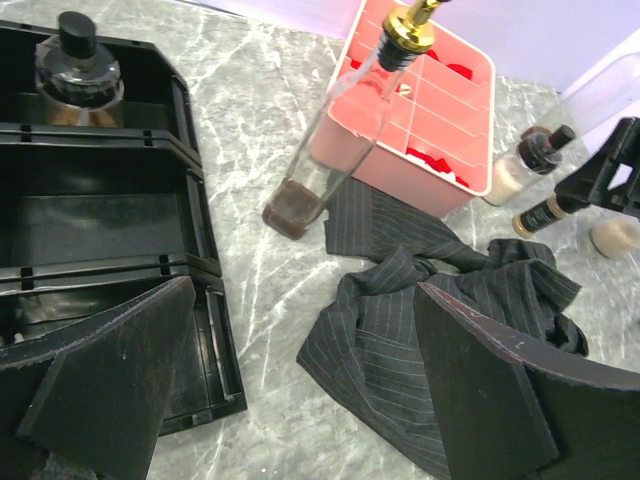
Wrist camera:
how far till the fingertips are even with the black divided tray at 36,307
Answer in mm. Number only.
65
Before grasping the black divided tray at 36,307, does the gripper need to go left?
Yes
